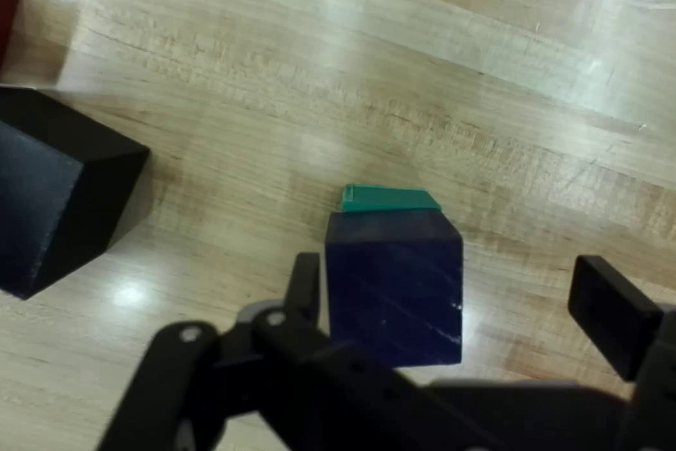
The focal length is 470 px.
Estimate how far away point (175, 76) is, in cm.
24.3
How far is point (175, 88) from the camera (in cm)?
24.4
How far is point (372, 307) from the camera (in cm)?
16.5
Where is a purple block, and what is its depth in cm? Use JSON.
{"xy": [395, 297], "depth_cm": 16.4}
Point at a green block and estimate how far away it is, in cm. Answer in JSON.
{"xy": [392, 198], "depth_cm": 23.1}
